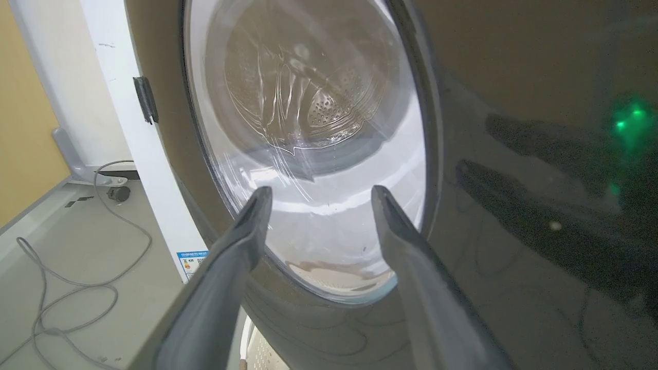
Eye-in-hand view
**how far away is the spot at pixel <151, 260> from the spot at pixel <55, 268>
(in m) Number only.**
0.259

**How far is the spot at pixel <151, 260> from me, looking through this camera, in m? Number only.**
0.674

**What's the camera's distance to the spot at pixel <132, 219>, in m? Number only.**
0.809

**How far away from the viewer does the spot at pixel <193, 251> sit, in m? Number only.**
0.529

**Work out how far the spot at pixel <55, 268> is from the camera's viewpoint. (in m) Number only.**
0.638

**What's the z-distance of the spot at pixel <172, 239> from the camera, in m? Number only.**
0.504

